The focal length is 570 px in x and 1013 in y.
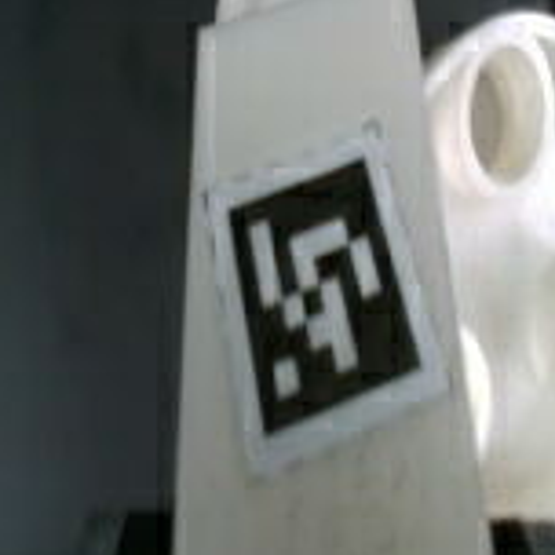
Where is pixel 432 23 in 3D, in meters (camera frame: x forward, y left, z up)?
(0.208, -0.056, 0.052)

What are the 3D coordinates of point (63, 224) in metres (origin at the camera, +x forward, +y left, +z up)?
(0.196, 0.072, 0.010)

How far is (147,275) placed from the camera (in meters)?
0.201

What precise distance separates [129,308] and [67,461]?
0.121 feet

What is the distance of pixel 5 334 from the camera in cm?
19.6

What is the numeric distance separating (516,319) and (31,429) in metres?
0.172

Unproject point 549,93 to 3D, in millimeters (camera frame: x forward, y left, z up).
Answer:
(183, -87, 33)

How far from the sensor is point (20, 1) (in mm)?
189

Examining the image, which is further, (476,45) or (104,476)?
(104,476)

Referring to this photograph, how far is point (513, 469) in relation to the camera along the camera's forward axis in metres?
0.211

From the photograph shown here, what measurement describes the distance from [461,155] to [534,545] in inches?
4.44

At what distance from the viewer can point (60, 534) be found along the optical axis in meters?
0.204

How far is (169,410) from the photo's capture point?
20.6 centimetres

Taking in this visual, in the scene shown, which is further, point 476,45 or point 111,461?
point 111,461

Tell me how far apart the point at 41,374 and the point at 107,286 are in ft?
0.091

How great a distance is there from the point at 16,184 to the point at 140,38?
0.162 feet

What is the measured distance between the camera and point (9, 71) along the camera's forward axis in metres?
0.190

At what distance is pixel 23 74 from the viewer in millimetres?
191

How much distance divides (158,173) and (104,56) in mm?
28

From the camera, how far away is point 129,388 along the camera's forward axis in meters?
0.203
